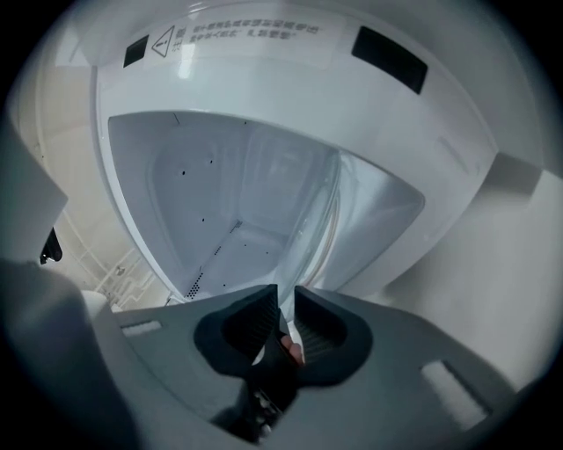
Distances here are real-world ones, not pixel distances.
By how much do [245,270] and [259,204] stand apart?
167mm

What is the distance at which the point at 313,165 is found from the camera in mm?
263

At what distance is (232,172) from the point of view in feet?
0.824

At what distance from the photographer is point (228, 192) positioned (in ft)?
0.880

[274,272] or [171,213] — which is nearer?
[171,213]

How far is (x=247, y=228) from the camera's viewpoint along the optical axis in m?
0.365

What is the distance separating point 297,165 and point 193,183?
0.201 m

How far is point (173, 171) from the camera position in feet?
0.402

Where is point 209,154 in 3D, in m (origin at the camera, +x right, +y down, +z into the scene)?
(-0.112, -0.102, 0.171)

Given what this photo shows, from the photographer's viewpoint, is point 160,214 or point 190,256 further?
point 190,256

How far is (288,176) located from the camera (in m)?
0.285

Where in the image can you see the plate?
(323, 223)

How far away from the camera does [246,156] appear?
0.261 metres

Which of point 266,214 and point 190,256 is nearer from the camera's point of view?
point 190,256

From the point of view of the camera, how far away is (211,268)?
0.247 metres

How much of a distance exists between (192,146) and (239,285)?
10.21 inches

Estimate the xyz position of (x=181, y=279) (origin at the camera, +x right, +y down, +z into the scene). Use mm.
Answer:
(-167, 93, 174)

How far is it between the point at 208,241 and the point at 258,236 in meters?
0.144
